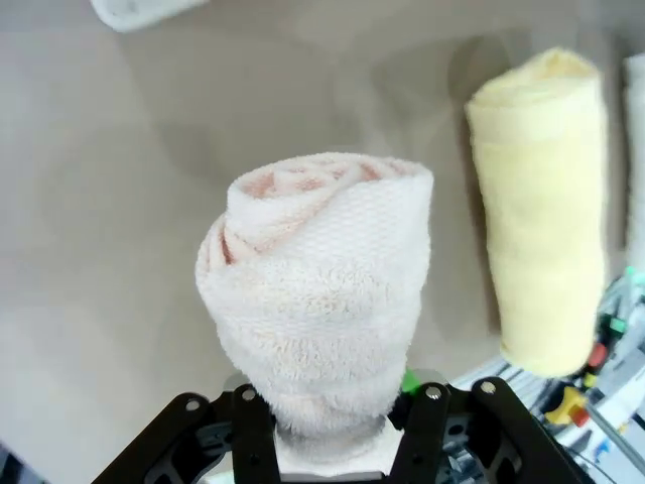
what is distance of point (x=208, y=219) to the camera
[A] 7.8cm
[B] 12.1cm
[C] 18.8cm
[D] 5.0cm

[C]

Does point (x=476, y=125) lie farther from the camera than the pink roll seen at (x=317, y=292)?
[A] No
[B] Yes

[B]

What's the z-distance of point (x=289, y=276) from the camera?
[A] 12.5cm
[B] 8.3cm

[B]

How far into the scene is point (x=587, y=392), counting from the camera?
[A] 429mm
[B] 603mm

[B]

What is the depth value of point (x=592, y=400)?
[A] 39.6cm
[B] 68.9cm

[B]

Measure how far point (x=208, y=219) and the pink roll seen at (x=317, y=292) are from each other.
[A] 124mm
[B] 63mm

[A]

